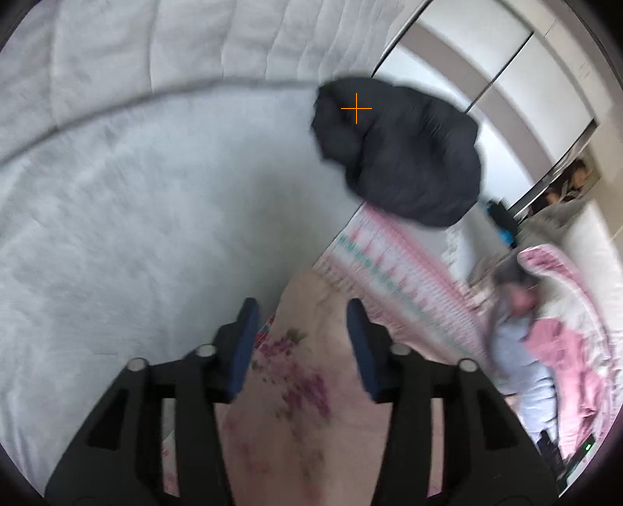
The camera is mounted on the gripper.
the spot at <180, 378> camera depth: 66 millimeters
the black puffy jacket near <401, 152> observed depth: 355 millimeters
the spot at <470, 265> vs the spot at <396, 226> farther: the spot at <470, 265>
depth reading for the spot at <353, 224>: 372 millimeters
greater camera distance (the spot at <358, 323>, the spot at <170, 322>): the spot at <170, 322>
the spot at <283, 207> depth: 320 millimeters
